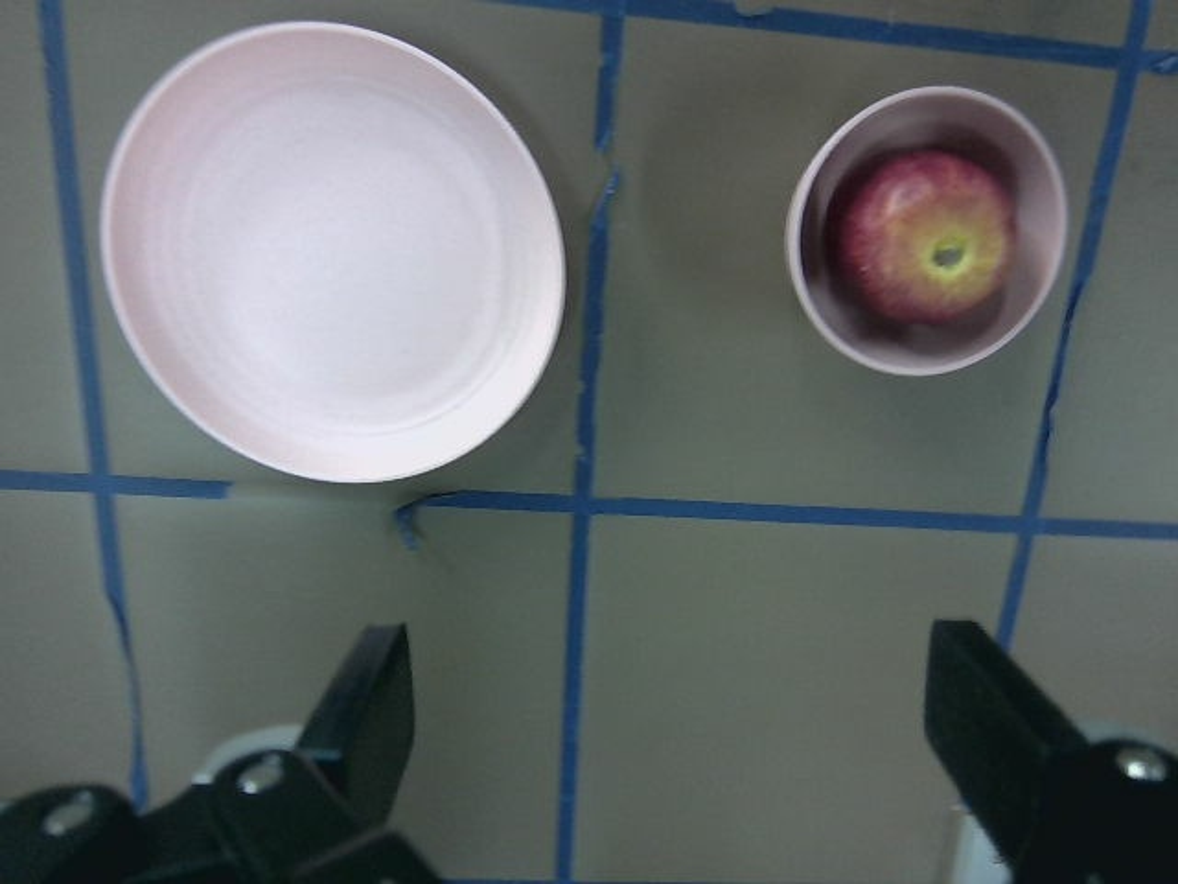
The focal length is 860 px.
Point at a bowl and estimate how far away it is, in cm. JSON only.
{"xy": [970, 124], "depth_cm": 36.7}
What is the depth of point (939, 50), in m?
0.399
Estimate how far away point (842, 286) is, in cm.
38.4
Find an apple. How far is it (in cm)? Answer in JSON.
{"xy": [926, 225], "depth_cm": 35.2}
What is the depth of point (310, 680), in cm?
46.5
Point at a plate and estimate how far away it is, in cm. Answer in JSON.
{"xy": [334, 253], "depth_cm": 39.7}
